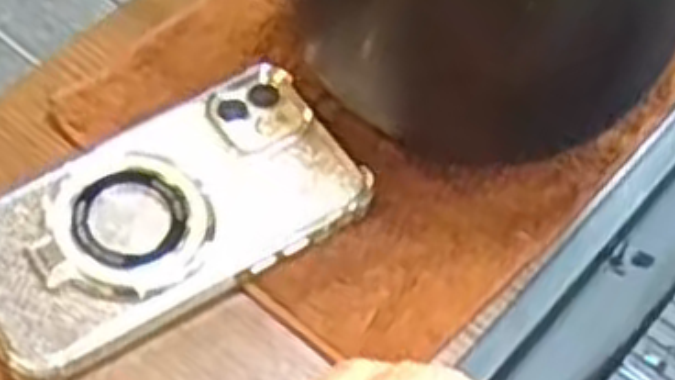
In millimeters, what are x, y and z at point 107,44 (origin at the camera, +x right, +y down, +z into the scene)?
(-92, -58, 520)

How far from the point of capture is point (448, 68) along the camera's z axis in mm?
461

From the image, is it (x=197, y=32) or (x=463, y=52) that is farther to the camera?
(x=197, y=32)

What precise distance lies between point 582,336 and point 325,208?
0.109m

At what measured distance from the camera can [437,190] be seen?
503 millimetres

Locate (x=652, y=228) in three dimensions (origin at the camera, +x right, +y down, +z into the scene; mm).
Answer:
(126, 15, 532)

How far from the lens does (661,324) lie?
0.496 metres

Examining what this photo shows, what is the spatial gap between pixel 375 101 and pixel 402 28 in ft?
0.116

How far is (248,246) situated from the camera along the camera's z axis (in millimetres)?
472

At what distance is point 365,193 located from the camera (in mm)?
492

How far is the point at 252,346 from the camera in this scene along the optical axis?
0.462m

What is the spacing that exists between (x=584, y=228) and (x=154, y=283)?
0.165m

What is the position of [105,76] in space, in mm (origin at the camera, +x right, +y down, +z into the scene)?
(-92, -45, 512)

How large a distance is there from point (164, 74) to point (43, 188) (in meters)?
0.078

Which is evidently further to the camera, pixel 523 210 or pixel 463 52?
pixel 523 210

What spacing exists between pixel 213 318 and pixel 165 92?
0.100 m

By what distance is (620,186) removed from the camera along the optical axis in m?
0.521

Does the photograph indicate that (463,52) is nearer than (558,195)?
Yes

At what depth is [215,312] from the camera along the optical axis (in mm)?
463

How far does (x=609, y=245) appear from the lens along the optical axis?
0.520 meters

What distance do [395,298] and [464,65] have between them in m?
0.088
